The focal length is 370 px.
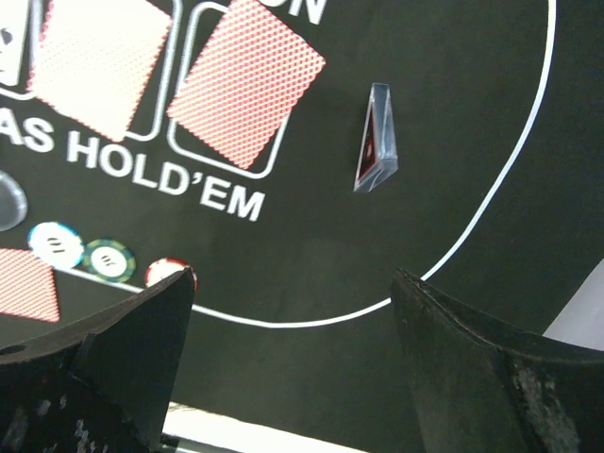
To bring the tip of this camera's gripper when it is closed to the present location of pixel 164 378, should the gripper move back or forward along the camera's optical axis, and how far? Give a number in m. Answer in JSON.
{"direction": "back", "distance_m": 0.031}

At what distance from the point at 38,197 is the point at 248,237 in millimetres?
156

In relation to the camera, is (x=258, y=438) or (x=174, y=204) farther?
(x=258, y=438)

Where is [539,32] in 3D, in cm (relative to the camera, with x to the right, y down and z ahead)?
(13.8, -11.6, 21.5)

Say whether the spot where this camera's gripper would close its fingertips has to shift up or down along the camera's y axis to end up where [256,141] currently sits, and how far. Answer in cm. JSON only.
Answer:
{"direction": "up", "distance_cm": 7.8}

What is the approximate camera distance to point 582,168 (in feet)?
0.820

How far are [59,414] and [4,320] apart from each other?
1.095 feet

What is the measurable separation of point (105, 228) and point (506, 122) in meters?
0.292

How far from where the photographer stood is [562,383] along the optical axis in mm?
50

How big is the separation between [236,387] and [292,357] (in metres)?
0.067

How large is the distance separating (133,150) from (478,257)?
0.263 meters

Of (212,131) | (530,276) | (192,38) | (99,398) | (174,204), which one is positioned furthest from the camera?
(530,276)

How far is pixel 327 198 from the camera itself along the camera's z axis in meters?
0.263

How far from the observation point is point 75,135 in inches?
9.71

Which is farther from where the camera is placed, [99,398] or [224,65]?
[224,65]

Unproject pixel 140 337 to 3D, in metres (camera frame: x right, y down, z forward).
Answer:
(-0.046, 0.030, 0.102)

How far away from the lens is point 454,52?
22.0cm

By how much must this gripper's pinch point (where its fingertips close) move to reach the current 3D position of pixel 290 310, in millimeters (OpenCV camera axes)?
(-7, 49, 159)

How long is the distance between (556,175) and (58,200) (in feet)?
1.163

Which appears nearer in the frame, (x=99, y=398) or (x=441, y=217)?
(x=99, y=398)

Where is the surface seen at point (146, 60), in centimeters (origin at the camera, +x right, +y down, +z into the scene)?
(-9.7, -10.3, 22.5)

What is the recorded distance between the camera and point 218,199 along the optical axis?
26.5 centimetres

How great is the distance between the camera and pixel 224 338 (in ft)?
1.060

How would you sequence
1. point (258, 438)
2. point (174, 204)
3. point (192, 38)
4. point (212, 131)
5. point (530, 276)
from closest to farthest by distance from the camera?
point (192, 38) → point (212, 131) → point (174, 204) → point (530, 276) → point (258, 438)

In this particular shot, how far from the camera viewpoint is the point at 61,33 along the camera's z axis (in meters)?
0.219

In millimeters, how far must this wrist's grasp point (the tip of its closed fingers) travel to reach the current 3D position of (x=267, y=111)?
131

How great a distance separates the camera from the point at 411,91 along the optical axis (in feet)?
0.756
